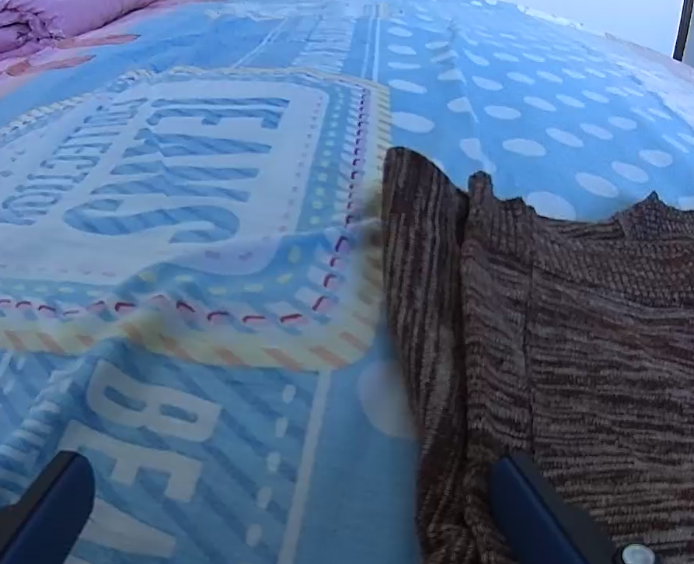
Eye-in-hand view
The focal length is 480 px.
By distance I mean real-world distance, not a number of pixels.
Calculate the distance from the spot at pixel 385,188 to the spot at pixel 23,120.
about 33.0 cm
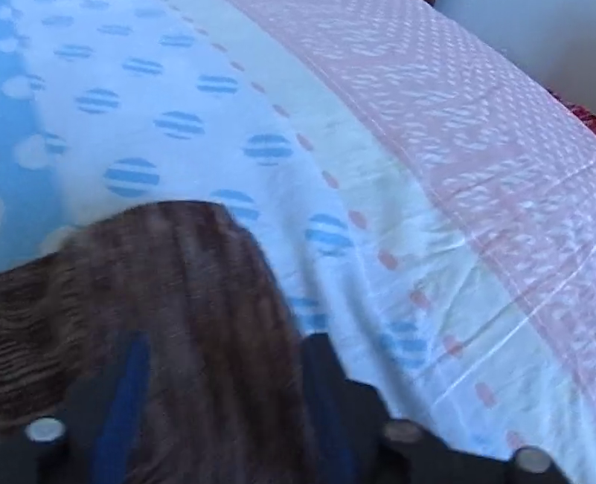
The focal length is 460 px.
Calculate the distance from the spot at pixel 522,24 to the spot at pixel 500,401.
about 209.4 cm
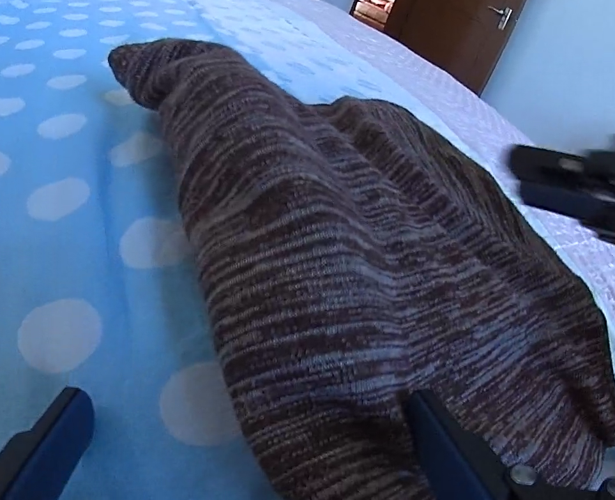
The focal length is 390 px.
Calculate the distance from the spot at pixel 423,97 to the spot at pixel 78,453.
about 55.2 cm
